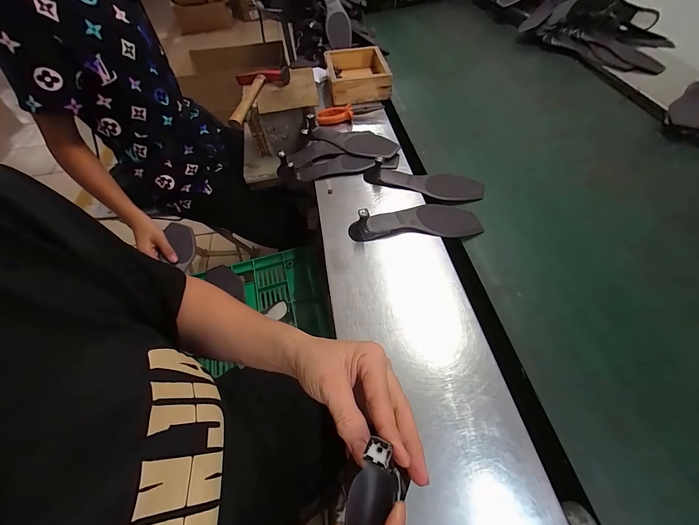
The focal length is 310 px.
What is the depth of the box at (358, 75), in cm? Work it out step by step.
Edges: (327, 74), (392, 74)
Actual span ≈ 16.8 cm
Span in the image = 392 - 327 = 65 px
Depth = focal length * actual span / span in the image = 310 * 16.8 / 65 = 80.1 cm
